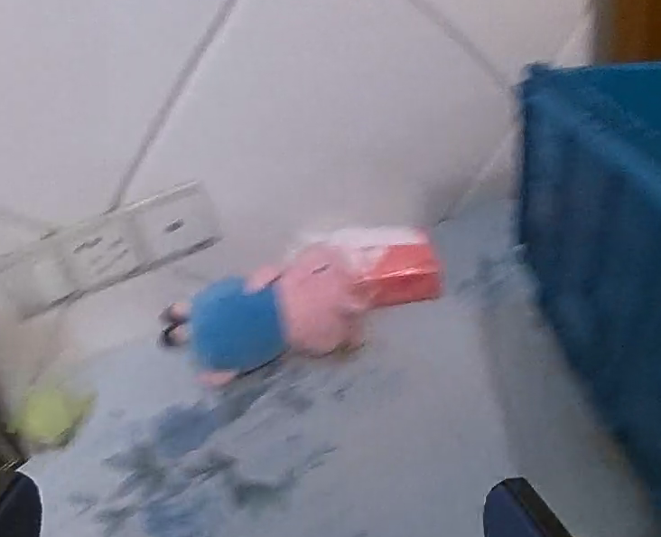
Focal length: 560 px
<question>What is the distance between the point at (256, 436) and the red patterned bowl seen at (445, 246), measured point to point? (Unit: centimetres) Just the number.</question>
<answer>No red patterned bowl in this image</answer>
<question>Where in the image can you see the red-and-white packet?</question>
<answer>(390, 266)</answer>
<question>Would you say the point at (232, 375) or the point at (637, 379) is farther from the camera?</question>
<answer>point at (232, 375)</answer>
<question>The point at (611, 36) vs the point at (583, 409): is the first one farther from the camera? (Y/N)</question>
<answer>Y</answer>
